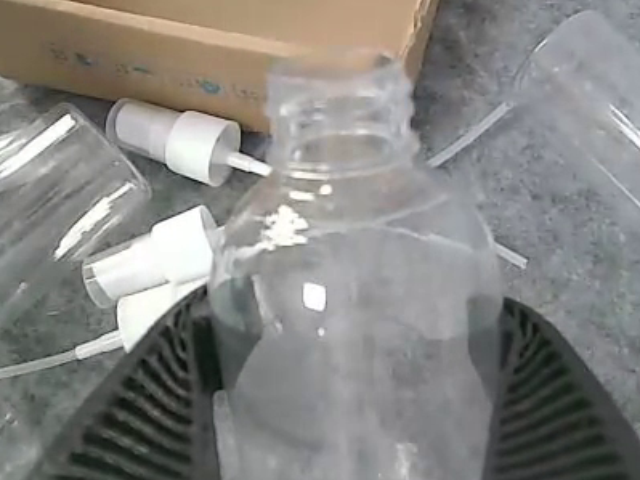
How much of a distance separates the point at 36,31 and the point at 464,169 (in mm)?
152

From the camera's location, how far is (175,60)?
0.761 ft

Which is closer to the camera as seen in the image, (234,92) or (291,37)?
(234,92)

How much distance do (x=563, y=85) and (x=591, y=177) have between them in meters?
0.040

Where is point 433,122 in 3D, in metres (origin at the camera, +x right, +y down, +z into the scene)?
(0.042, -0.044, 0.266)

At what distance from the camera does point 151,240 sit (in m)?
0.242

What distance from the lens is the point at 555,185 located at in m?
0.249

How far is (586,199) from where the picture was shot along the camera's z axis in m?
0.245

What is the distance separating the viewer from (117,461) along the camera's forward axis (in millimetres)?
93

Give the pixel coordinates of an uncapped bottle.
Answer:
[347, 203]

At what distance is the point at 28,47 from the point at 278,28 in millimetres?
92

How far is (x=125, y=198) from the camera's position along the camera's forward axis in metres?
0.266

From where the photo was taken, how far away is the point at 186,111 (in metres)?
0.263

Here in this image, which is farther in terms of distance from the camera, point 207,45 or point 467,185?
point 467,185

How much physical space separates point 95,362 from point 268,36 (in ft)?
0.456

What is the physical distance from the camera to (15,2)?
23.4 centimetres

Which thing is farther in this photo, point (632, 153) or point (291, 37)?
point (291, 37)

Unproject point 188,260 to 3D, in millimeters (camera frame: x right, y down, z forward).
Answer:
(-42, 6, 237)
